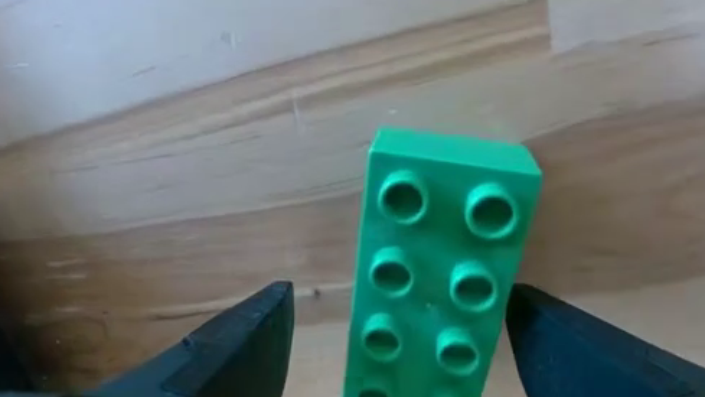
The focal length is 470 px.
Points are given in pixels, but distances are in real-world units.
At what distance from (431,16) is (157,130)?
0.068 metres

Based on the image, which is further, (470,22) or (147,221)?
(147,221)

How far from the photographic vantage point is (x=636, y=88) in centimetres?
9.1

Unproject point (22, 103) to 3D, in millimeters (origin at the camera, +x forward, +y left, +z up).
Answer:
(117, 80, 23)

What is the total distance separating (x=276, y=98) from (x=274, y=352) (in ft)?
0.177

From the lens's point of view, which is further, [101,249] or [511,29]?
[101,249]

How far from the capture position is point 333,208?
112mm

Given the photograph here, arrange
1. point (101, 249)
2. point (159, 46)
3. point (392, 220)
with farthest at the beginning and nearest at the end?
point (101, 249)
point (159, 46)
point (392, 220)

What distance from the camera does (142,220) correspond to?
12.3 cm

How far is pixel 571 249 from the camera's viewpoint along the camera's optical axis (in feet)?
0.346

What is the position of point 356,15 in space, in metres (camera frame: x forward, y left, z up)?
(0.096, -0.001, 0.037)

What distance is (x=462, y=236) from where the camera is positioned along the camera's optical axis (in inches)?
3.36

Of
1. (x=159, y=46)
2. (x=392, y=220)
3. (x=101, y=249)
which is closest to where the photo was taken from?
(x=392, y=220)

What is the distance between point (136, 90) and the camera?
0.362 ft

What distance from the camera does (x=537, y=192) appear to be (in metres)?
0.080

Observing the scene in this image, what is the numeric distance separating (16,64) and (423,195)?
101mm

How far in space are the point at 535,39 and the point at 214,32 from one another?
0.217 ft

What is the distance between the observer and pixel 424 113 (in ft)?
0.330

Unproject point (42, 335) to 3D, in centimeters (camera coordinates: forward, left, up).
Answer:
(14.6, 9.7, -4.3)

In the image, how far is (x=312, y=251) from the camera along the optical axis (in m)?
0.118

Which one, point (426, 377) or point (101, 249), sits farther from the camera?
point (101, 249)

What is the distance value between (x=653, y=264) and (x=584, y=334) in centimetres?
4.1

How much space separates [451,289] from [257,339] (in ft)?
0.120
